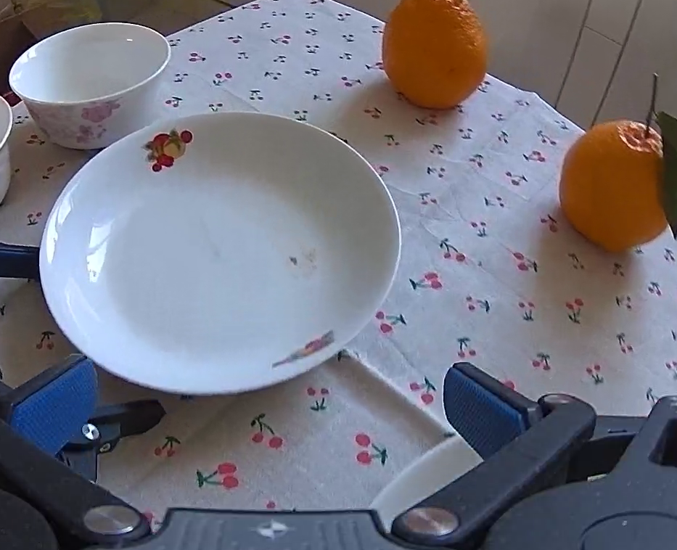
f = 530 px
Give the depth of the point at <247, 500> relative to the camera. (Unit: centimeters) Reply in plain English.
The camera sees the point at <247, 500> at a depth of 21.5 cm.
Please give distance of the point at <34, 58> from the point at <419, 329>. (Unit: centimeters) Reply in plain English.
As the crow flies, the point at <34, 58> to the point at <419, 329> is 31.6 cm.
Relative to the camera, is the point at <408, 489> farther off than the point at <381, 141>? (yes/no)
No.
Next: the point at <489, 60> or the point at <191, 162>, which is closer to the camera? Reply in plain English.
Between the point at <191, 162> and the point at <489, 60>, the nearer to the camera turns out to be the point at <191, 162>.
